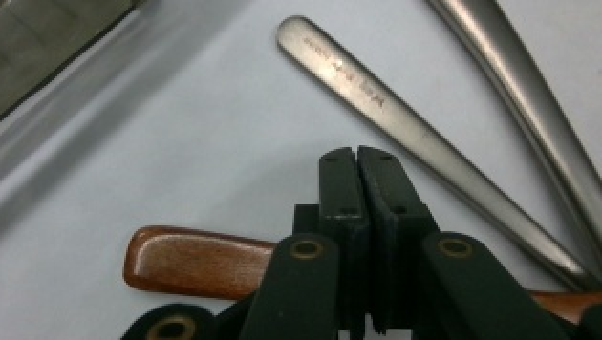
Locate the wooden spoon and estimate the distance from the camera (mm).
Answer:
(203, 264), 104 mm

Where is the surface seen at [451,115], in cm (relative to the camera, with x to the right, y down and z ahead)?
(4.4, -1.6, 11.7)

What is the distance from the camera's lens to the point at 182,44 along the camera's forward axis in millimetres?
121

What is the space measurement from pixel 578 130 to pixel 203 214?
4.31 inches

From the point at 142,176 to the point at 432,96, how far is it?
0.276ft

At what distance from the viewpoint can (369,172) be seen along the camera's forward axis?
0.285ft

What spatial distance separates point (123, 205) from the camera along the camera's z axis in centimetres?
11.0

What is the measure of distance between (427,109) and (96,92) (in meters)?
0.09

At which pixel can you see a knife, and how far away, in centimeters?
(413, 128), 11.4 centimeters

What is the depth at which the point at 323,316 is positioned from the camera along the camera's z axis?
53 mm

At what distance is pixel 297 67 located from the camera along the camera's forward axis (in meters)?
0.12

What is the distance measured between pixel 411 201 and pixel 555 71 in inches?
3.20

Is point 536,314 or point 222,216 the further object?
point 222,216

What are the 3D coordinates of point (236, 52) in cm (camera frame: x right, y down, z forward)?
(-1.9, -3.4, 12.1)

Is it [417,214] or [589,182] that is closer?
[417,214]

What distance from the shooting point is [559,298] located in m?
0.09

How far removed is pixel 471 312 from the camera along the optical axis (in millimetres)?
53

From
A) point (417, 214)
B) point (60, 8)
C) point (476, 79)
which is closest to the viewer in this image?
point (417, 214)

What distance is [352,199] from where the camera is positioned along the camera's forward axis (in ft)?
0.26
